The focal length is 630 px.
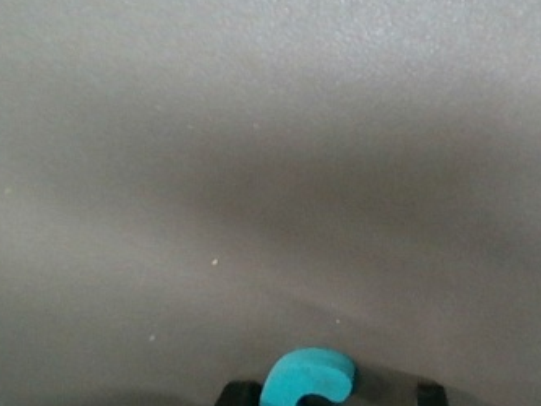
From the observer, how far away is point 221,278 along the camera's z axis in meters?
0.155

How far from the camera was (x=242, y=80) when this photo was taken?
143 millimetres

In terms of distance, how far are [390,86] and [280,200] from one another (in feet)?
0.120

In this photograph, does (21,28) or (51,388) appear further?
(51,388)

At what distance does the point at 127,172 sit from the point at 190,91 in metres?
0.024

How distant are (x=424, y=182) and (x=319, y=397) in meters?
0.059

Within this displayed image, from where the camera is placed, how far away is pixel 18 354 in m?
0.168

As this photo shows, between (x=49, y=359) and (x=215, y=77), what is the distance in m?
0.082

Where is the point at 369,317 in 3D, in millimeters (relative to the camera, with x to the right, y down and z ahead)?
(24, 28, 152)

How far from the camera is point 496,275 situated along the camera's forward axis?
0.144m

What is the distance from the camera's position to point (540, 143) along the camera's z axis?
135mm

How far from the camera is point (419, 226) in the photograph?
14.4 centimetres

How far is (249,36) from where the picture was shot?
141 mm

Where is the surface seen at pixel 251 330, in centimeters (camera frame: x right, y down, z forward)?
(-0.4, 3.1, 15.7)

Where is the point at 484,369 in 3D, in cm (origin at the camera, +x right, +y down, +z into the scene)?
(5.3, 4.1, 15.0)

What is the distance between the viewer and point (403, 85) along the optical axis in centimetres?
13.7

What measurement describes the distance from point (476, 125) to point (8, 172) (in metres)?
0.109

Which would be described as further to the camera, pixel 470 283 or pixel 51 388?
pixel 51 388

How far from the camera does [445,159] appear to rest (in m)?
0.140

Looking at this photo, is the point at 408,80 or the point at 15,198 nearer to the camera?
the point at 408,80
